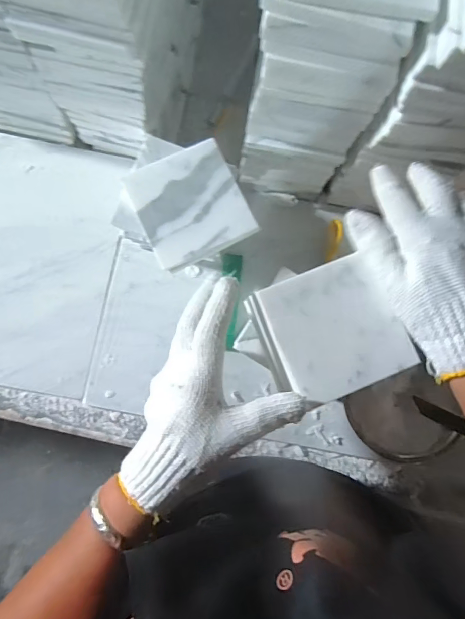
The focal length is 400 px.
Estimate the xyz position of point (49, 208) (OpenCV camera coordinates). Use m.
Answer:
(-0.228, -0.126, 0.500)

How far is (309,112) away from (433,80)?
102mm

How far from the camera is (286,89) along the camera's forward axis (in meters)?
0.321

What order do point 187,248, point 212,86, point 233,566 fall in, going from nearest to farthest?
point 233,566 < point 187,248 < point 212,86

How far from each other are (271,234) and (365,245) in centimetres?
21.8

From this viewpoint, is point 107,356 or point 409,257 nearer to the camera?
point 409,257

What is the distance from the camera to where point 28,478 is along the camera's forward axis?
46.30 inches

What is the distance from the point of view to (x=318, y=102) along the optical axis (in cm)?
32.7

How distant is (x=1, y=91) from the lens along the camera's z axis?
1.377ft

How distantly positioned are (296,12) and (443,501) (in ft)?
1.736

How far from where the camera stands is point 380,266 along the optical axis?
11.93 inches

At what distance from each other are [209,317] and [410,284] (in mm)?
148

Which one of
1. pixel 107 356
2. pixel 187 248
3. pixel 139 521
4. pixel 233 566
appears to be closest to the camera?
pixel 233 566

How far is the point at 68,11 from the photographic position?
30.4 cm

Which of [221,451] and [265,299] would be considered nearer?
[221,451]

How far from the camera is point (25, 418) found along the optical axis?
484 mm

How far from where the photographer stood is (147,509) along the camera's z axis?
0.281 metres

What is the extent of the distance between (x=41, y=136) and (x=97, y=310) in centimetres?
22.6

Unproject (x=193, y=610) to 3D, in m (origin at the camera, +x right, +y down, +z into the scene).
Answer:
(-0.020, 0.155, 0.207)

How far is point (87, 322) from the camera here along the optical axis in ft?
1.598

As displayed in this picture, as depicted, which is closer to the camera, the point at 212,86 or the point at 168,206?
the point at 168,206

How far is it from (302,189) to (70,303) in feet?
1.037

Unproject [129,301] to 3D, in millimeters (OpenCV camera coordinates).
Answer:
(-127, -10, 496)
